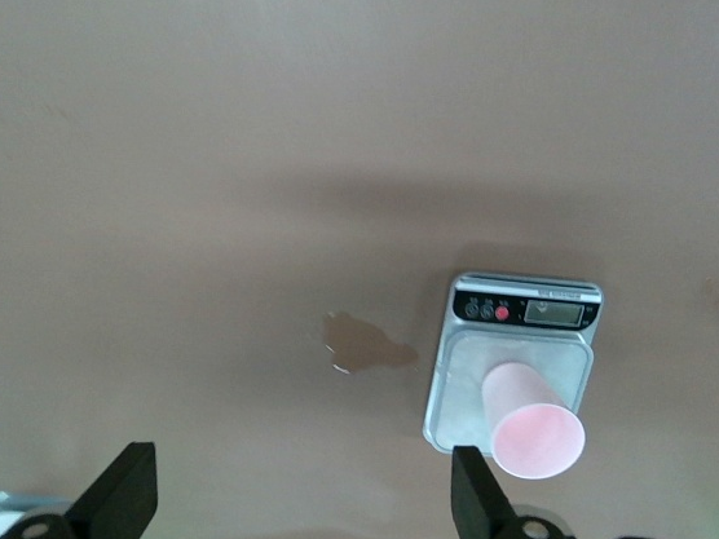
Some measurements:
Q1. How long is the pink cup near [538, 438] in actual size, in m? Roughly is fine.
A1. Around 0.10 m.

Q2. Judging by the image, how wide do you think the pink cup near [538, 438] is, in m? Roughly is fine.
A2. Around 0.07 m.

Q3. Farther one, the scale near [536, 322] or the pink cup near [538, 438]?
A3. The scale.

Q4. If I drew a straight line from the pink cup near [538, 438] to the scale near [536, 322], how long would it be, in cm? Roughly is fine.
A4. Around 11 cm.

